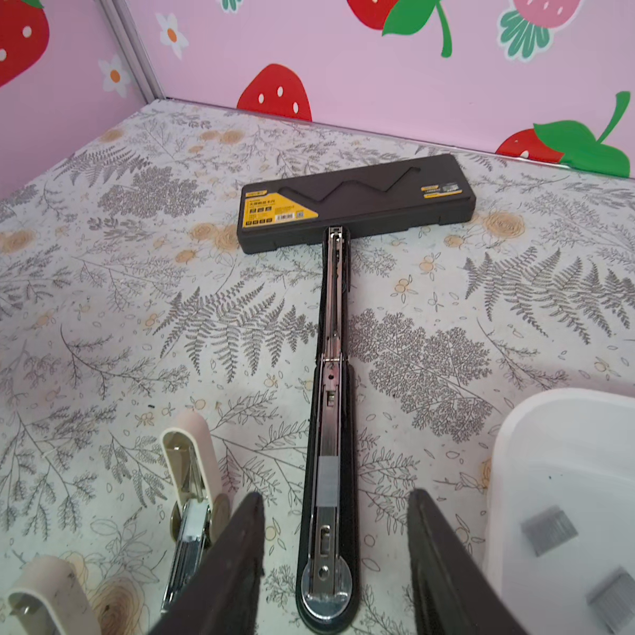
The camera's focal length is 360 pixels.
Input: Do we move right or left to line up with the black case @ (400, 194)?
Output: Right.
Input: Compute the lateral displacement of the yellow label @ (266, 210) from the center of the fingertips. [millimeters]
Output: 70 mm left.
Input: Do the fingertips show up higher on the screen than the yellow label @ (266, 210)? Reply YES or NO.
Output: NO.
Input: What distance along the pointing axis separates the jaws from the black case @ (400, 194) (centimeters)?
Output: 32.4 cm.
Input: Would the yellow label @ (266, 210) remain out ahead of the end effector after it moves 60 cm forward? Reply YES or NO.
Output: NO.
